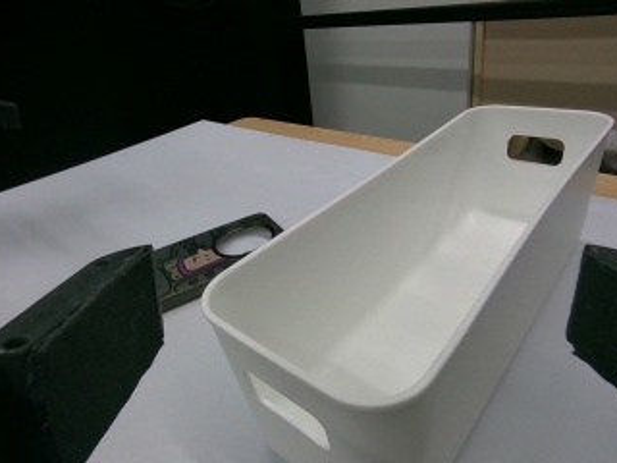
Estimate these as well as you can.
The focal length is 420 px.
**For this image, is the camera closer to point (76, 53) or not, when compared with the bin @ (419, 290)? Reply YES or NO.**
NO

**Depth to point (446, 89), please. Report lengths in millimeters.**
about 1509 millimeters

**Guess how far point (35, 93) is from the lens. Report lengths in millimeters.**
about 1051 millimeters

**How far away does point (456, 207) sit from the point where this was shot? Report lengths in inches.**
about 13.3 inches

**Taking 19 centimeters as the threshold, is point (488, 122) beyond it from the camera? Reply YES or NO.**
YES

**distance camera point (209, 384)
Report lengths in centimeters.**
about 24.6 centimeters

